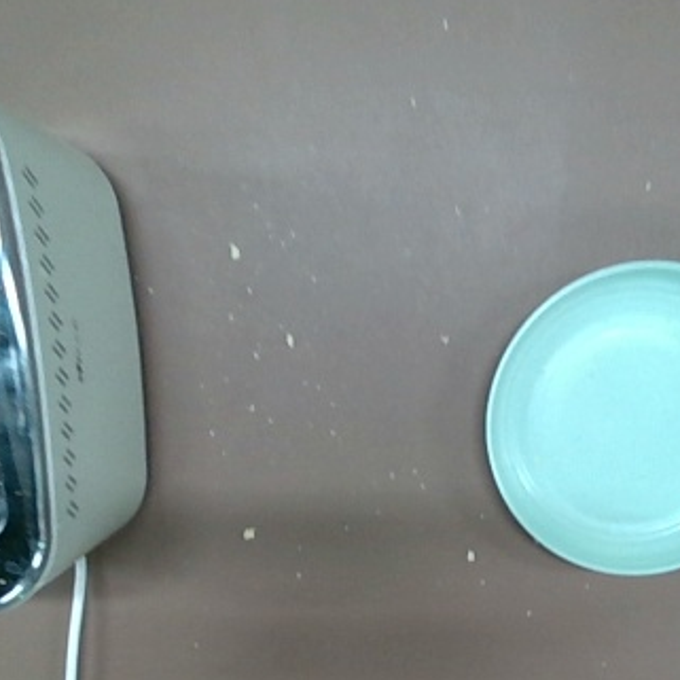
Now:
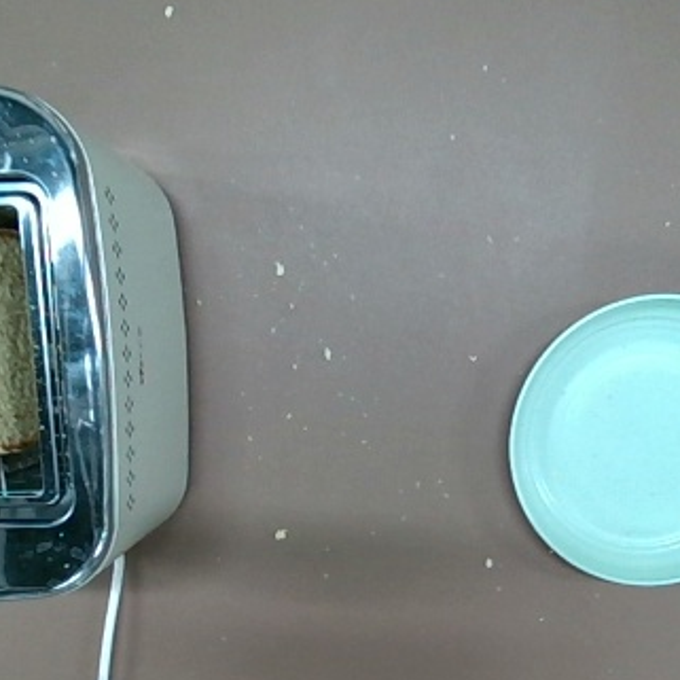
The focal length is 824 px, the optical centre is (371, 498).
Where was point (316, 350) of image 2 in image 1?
[278, 337]
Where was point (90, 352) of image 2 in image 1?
[14, 350]
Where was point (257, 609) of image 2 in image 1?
[228, 612]
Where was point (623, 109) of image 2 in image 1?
[597, 63]
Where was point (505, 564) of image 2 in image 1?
[488, 557]
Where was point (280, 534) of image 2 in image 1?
[249, 533]
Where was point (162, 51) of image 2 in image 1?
[97, 21]
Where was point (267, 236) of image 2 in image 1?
[220, 216]
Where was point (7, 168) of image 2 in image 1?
out of view
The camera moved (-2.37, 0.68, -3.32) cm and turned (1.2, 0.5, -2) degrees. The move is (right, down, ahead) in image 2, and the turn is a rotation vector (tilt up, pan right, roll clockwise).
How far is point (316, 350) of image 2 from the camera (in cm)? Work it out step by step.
Match in image 1: (278, 337)
Lens distortion: small
Without the rotation = (278, 337) rotated by (-1.2, -0.5, 2) degrees = (276, 351)
Shift in x = 276 − 316 = -40 px
Pixels from centre = 276 − 371 = -95 px
Depth = (focal length × move right − pixels from centre × move ahead) ÷ shift = (824 × (-2.37) − (-95) × (-3.32)) ÷ (-40) = (-1952.88 − 315.4) ÷ (-40) = -2268.28 ÷ (-40) = 56.7 cm
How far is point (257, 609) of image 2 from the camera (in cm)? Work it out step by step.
Match in image 1: (228, 612)
Lens distortion: small
Without the rotation = (228, 612) rotated by (-1.2, -0.5, 2) degrees = (216, 625)
Shift in x = 216 − 257 = -41 px
Pixels from centre = 216 − 371 = -155 px
Depth = (focal length × move right − pixels from centre × move ahead) ÷ shift = (824 × (-2.37) − (-155) × (-3.32)) ÷ (-41) = (-1952.88 − 514.6) ÷ (-41) = -2467.48 ÷ (-41) = 60.2 cm
